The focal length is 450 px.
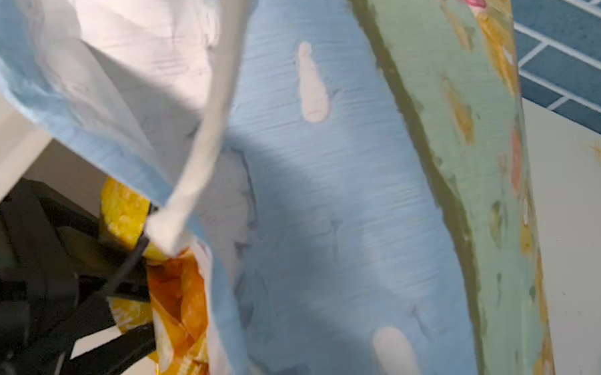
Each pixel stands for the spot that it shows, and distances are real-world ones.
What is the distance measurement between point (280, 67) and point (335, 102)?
0.060 feet

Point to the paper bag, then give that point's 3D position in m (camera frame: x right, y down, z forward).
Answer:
(361, 172), at (0.016, -0.004, 0.130)

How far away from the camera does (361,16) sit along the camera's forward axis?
0.473ft

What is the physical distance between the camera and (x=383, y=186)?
0.434ft

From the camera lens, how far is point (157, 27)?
0.353ft

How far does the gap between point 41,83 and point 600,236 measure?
19.93 inches

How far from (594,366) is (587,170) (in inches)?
6.91

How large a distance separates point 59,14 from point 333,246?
0.277 feet

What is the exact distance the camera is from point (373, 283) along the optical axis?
0.404 feet

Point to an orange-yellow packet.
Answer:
(181, 318)

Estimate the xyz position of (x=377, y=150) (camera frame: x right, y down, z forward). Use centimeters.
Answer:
(2.0, -1.0, 13.4)

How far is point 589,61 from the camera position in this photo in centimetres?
48.1

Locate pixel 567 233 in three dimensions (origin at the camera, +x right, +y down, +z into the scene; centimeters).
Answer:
(23.1, 3.7, 45.8)

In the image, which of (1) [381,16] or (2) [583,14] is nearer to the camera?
(1) [381,16]

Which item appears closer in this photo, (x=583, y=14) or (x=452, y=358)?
(x=452, y=358)

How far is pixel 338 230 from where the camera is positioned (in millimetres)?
122

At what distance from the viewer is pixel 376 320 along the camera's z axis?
0.395ft

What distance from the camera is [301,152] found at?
123 millimetres
